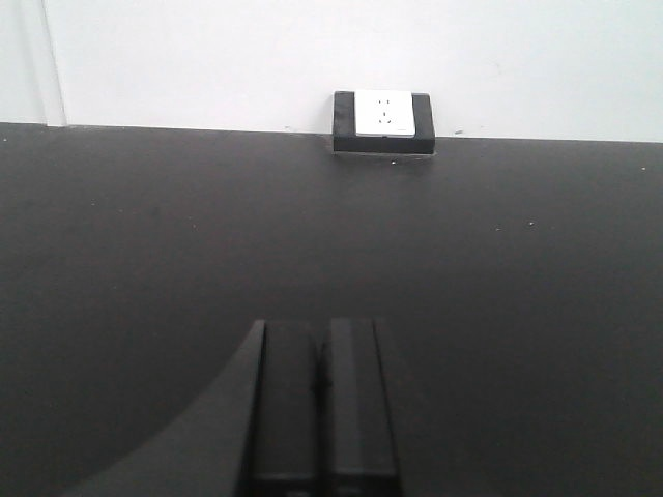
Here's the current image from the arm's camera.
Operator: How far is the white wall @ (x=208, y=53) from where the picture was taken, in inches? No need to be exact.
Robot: 30 inches
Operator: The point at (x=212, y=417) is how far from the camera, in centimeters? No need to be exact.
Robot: 8 centimeters
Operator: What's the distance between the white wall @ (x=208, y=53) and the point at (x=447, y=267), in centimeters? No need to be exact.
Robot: 50 centimeters
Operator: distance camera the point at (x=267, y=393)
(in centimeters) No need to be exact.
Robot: 9 centimeters
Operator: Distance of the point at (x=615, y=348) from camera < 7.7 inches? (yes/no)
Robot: no
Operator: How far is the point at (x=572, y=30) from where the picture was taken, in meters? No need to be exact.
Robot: 0.74 meters
